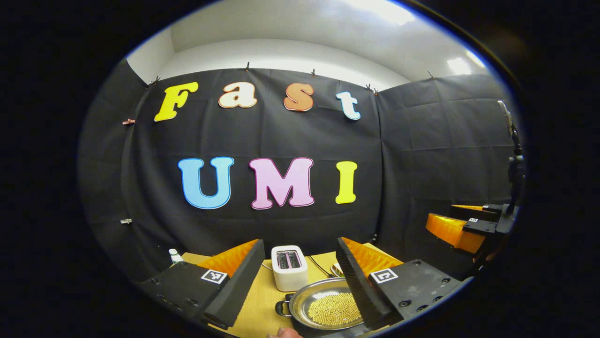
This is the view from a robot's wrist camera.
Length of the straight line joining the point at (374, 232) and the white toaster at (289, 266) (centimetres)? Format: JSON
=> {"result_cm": 79.8}
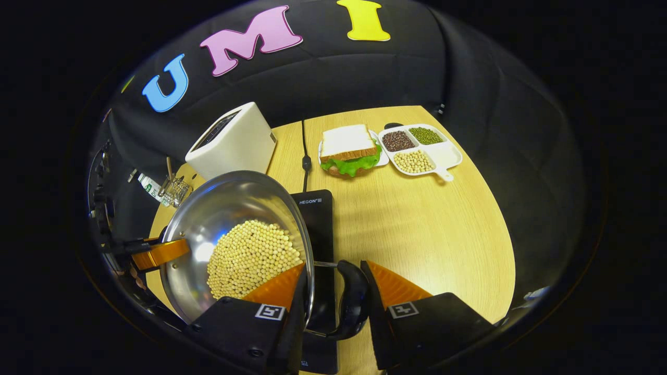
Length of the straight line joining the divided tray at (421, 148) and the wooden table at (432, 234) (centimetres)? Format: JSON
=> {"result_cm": 18.7}
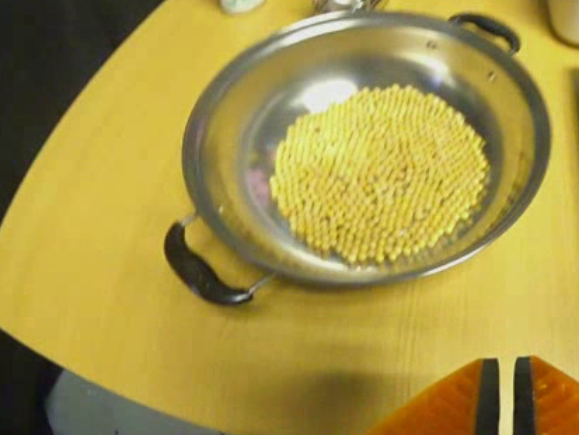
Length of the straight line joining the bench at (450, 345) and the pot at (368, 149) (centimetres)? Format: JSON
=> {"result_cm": 18.3}
